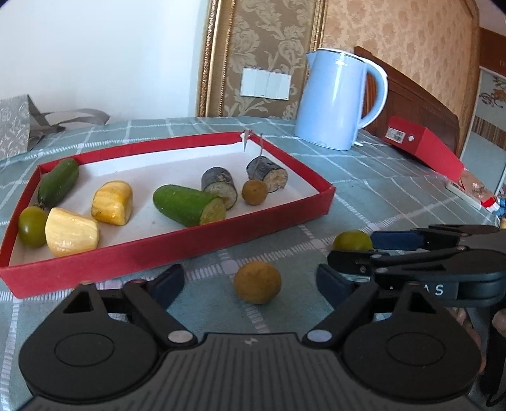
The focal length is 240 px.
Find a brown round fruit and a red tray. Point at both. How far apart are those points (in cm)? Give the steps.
Brown round fruit: at (257, 281), depth ≈ 14.3 cm
Red tray: at (62, 273), depth ≈ 11.4 cm
Gap across the image ≈ 12.7 cm
Depth gap = 14.3 − 11.4 = 2.9 cm
Straight-line distance = √(gap across the image² + depth gap²) = √(12.7² + 2.9²) = 13.0 cm
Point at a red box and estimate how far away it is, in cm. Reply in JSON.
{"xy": [415, 139], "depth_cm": 55.2}
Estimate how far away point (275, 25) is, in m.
0.568
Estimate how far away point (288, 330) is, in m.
0.138
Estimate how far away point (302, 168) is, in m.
0.280
